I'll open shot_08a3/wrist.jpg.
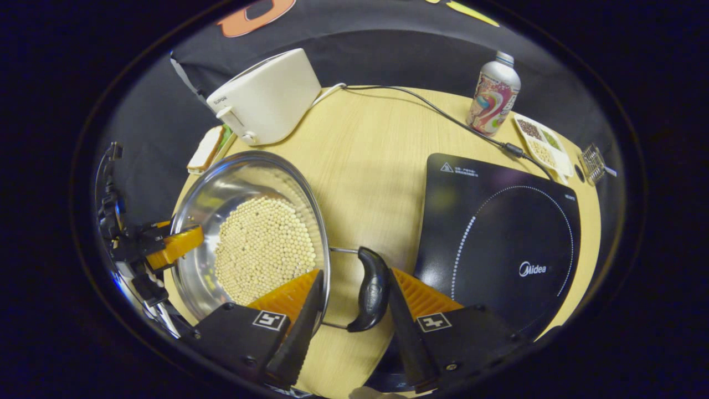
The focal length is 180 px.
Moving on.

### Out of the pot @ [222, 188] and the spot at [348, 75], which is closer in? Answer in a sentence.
Between the pot @ [222, 188] and the spot at [348, 75], the one that comes first in depth is the pot @ [222, 188].

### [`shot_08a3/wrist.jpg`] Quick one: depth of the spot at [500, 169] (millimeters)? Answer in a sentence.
Along the camera's viewing axis, the spot at [500, 169] is 157 mm out.

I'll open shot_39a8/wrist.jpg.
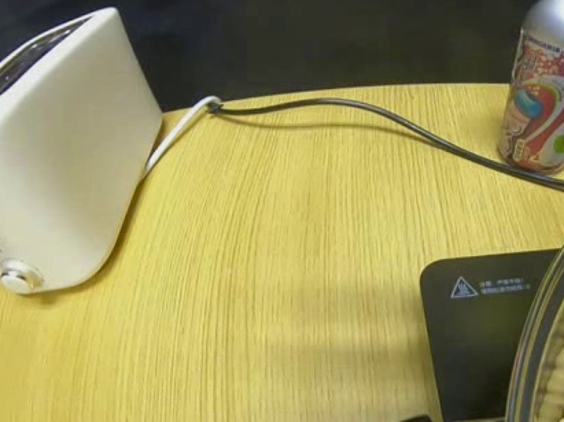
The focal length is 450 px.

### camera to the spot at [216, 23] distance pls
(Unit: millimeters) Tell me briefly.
The spot at [216, 23] sits 434 mm from the camera.

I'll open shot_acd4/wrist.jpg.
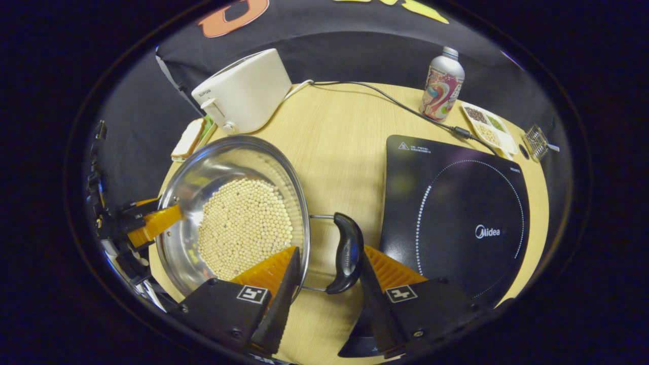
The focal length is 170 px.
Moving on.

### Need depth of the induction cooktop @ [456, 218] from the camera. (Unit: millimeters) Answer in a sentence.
The induction cooktop @ [456, 218] appears at a camera distance of 135 mm.

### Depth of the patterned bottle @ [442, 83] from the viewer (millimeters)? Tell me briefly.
The patterned bottle @ [442, 83] sits 168 mm from the camera.

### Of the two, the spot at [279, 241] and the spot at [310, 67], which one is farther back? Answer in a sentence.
Between the spot at [310, 67] and the spot at [279, 241], the one that lies farther from the camera is the spot at [310, 67].

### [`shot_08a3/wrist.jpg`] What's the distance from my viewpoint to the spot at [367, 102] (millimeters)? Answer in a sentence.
The spot at [367, 102] appears at a camera distance of 324 mm.

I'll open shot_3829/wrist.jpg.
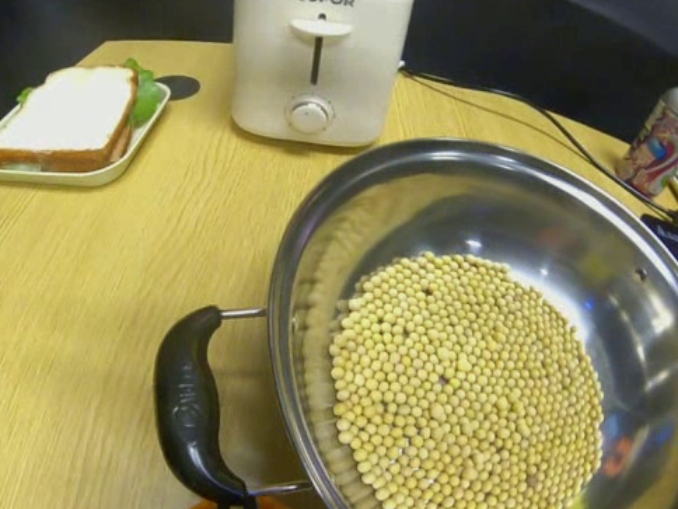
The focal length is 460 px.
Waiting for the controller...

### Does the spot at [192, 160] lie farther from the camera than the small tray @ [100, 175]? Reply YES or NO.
YES

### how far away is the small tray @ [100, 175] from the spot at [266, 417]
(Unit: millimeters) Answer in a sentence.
Between the spot at [266, 417] and the small tray @ [100, 175], the distance is 198 mm.

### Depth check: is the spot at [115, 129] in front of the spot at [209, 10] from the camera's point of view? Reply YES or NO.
YES

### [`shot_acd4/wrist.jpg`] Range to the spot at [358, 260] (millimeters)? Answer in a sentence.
The distance between the lens and the spot at [358, 260] is 118 mm.

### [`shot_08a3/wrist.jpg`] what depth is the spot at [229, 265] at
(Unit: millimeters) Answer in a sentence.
The spot at [229, 265] lies at roughly 192 mm from the camera.

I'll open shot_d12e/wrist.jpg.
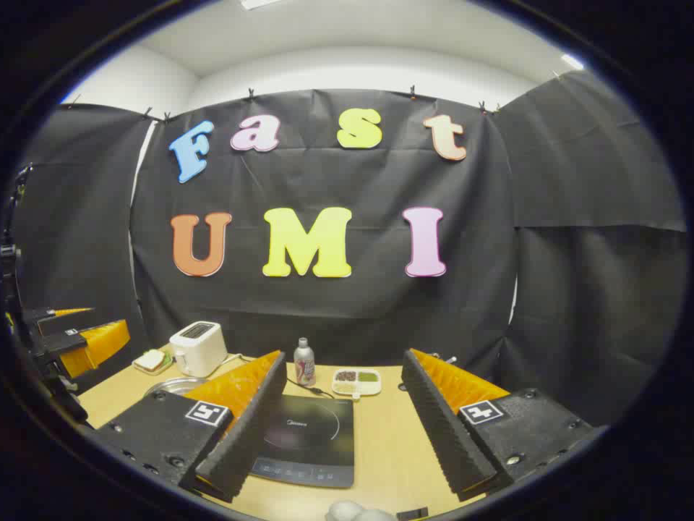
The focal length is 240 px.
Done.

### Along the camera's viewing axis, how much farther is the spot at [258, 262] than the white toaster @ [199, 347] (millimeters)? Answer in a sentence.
The difference in camera distance, the spot at [258, 262] minus the white toaster @ [199, 347], is 293 mm.

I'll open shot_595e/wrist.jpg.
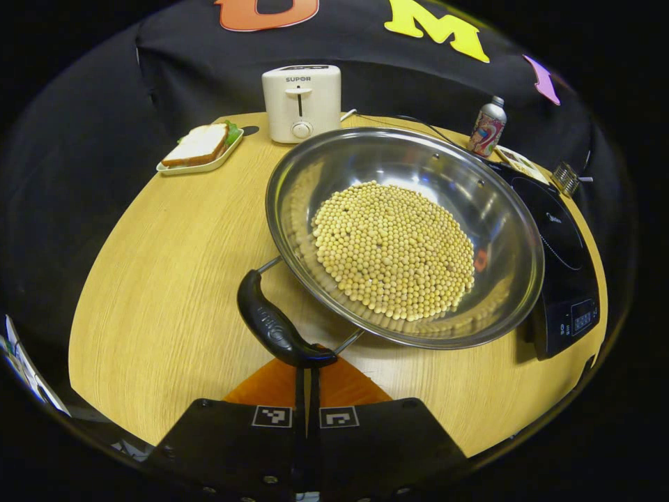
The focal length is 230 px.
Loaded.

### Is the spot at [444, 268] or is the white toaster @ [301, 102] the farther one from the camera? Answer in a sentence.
In this photo, of the spot at [444, 268] and the white toaster @ [301, 102], the more distant one is the white toaster @ [301, 102].

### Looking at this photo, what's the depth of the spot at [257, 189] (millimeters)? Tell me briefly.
The depth of the spot at [257, 189] is 262 mm.

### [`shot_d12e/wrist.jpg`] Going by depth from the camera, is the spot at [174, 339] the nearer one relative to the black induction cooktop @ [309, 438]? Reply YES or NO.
NO

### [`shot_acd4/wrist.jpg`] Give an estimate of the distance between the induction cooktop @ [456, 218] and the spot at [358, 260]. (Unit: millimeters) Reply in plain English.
Straight-line distance, the induction cooktop @ [456, 218] to the spot at [358, 260]: 121 mm.

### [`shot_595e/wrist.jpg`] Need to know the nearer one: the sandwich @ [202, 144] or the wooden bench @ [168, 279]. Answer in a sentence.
Between the sandwich @ [202, 144] and the wooden bench @ [168, 279], the one closer to the camera is the wooden bench.

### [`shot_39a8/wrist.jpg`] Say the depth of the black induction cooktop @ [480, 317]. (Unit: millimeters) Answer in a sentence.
The camera's distance to the black induction cooktop @ [480, 317] comes out to 198 mm.

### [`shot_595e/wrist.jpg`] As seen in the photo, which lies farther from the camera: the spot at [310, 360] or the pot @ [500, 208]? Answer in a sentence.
Given the spot at [310, 360] and the pot @ [500, 208], the farther one from the lens is the pot @ [500, 208].

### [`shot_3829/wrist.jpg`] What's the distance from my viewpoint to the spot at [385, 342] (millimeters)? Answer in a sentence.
In camera coordinates, the spot at [385, 342] has a depth of 232 mm.

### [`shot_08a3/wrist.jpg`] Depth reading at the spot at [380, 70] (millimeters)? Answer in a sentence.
In camera coordinates, the spot at [380, 70] has a depth of 346 mm.

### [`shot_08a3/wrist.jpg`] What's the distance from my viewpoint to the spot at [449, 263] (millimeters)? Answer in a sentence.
The z-distance from the camera to the spot at [449, 263] is 136 mm.

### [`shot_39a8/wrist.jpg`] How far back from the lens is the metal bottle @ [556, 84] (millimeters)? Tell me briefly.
The camera depth at the metal bottle @ [556, 84] is 211 mm.

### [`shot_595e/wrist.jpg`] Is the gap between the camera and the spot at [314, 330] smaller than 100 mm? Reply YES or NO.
NO

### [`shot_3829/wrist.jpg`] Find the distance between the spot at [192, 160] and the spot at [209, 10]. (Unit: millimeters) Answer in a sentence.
A string stretched from the spot at [192, 160] to the spot at [209, 10] would measure 329 mm.

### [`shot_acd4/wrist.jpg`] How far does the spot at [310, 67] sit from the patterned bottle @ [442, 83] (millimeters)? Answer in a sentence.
Between the patterned bottle @ [442, 83] and the spot at [310, 67], the distance is 402 mm.

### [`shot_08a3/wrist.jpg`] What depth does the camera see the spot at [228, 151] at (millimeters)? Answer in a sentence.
The distance between the lens and the spot at [228, 151] is 322 mm.

